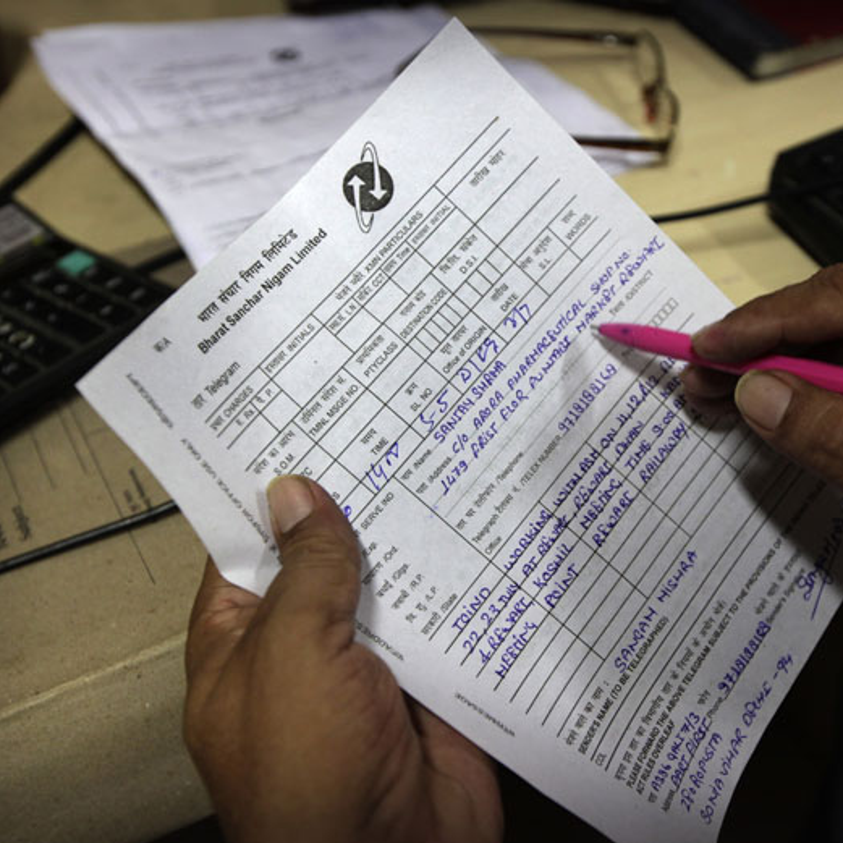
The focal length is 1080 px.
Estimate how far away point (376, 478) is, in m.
0.29
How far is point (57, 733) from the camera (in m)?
0.28
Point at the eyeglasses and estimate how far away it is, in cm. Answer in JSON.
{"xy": [643, 70], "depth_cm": 50.9}
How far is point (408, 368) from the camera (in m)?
0.30
